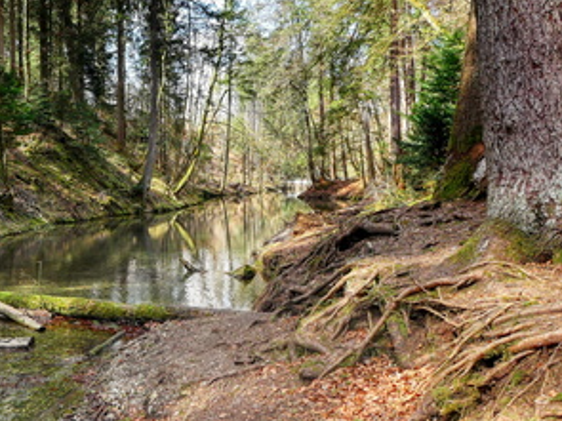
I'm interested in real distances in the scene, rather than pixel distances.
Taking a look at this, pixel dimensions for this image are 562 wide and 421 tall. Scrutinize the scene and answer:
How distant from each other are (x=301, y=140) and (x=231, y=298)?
42.0m

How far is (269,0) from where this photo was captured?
30.0 m

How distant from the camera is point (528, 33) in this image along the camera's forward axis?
14.9 feet

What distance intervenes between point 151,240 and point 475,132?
13.3 m

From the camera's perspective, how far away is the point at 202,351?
6124 millimetres

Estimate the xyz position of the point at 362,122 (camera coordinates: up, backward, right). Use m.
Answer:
(5.29, -33.35, 4.31)

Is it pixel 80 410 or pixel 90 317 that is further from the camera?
pixel 90 317

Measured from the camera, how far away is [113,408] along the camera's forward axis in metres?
5.14

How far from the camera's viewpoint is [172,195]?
120ft

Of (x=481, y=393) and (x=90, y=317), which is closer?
(x=481, y=393)

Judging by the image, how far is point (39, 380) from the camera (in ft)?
18.9

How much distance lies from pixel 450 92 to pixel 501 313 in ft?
40.8

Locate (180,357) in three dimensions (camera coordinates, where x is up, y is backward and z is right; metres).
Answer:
(-1.72, -6.12, -1.25)

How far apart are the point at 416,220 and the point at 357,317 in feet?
10.4

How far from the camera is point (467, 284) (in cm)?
465

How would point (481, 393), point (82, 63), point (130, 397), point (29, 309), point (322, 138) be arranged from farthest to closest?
1. point (322, 138)
2. point (82, 63)
3. point (29, 309)
4. point (130, 397)
5. point (481, 393)

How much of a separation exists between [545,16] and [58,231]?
65.7ft

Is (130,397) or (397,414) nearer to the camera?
(397,414)

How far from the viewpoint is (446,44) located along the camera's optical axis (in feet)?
53.0

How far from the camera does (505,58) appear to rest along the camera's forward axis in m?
4.58

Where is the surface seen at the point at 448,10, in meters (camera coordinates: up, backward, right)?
(5.73, -16.40, 4.44)

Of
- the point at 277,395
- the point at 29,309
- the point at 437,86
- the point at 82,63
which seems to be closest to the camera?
the point at 277,395

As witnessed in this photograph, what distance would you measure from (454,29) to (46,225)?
16.9m
